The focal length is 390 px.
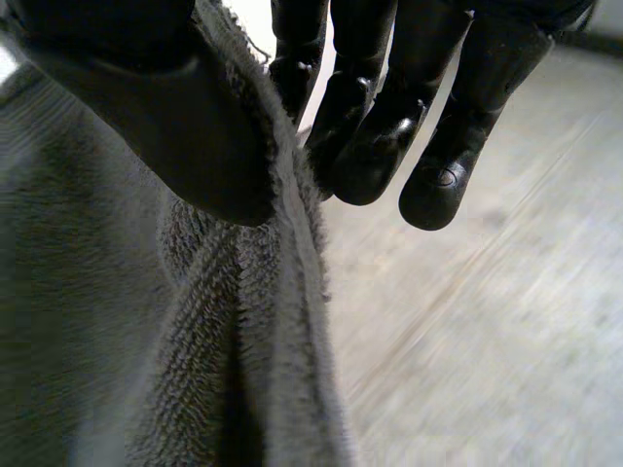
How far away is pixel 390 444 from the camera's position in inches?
22.31

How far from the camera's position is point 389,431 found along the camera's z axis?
0.579 m

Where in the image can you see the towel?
(147,341)
